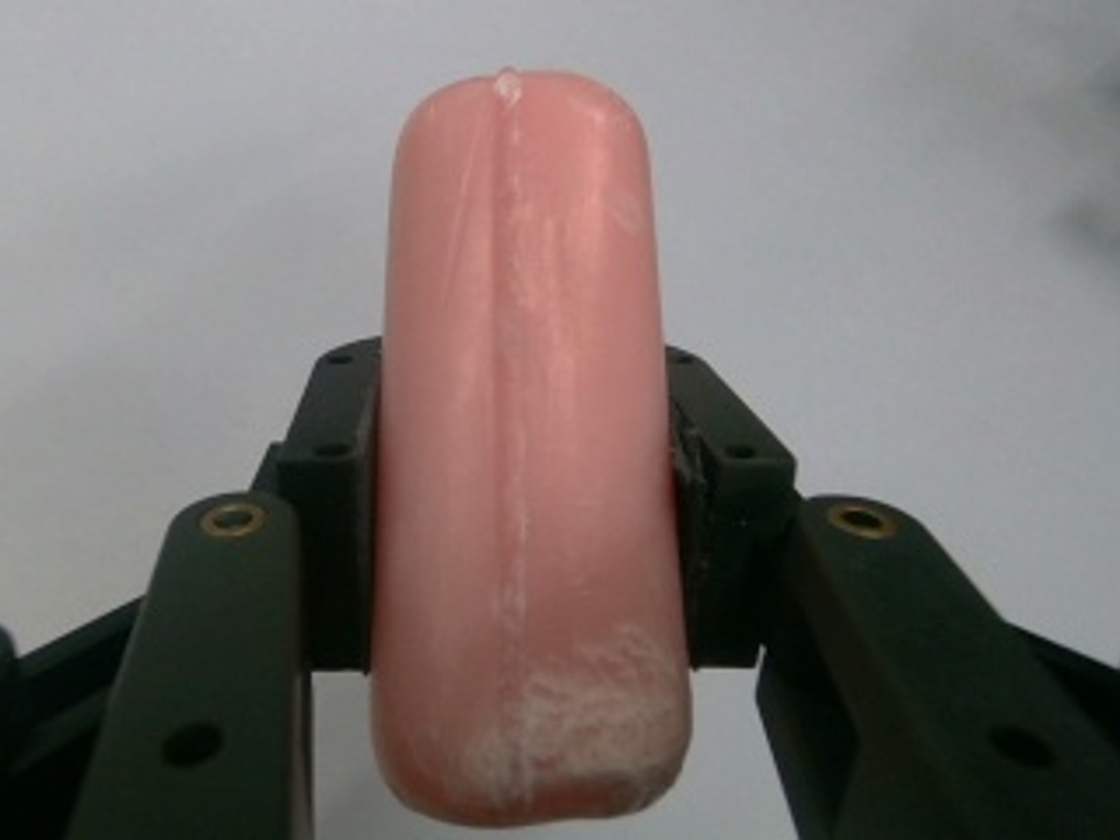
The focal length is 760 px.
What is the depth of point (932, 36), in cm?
30.7
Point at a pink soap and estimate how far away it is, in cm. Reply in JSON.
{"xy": [530, 642], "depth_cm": 7.5}
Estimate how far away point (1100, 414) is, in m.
0.249
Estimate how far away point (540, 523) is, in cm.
7.9
